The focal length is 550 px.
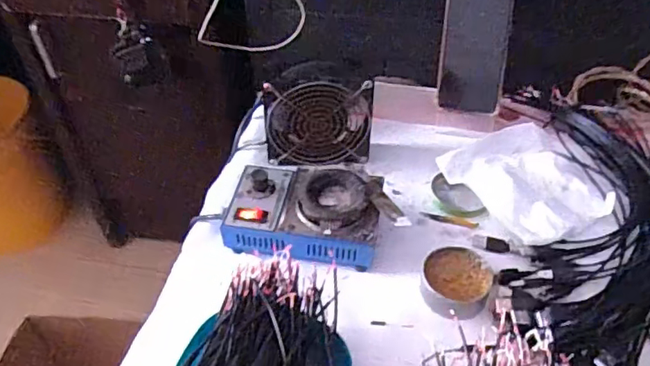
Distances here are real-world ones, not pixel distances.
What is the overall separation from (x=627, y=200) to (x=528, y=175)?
0.342ft

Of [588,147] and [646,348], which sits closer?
[646,348]

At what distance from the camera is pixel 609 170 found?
2.061 ft

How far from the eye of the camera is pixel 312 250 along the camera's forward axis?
52.2cm

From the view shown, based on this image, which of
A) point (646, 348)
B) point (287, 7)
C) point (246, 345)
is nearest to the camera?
point (246, 345)

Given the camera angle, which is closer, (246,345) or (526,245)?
(246,345)

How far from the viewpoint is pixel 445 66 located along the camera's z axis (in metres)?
0.689

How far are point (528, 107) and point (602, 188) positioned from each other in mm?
158

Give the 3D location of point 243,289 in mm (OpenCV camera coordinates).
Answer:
(-68, 89, 461)

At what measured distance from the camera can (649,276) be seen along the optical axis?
1.719 ft

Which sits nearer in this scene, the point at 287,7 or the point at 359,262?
the point at 359,262

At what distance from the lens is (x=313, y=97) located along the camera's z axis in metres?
0.607

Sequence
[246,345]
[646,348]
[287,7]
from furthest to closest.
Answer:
[287,7]
[646,348]
[246,345]

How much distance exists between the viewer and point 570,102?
27.99 inches

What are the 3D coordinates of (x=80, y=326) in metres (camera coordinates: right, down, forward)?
(-0.381, 0.223, 0.860)

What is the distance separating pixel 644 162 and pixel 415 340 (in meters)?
0.355

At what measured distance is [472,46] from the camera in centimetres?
66.9

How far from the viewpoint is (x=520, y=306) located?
19.10 inches

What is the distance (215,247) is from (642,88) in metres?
0.546

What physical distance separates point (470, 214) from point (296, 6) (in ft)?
1.172

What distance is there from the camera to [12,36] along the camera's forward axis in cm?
90.2

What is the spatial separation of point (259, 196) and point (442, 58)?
0.969 ft

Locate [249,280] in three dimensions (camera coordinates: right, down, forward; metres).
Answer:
(-0.064, 0.082, 0.466)
